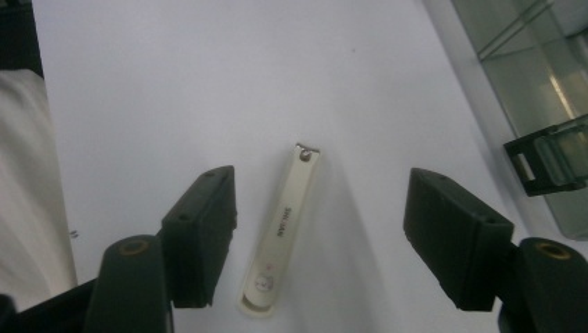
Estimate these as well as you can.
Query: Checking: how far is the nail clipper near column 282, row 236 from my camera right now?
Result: 12.3 centimeters.
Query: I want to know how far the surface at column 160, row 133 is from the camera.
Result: 13.5 centimeters.
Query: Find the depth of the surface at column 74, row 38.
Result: 14.0 centimeters.
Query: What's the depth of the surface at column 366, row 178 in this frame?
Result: 13.8 centimeters.
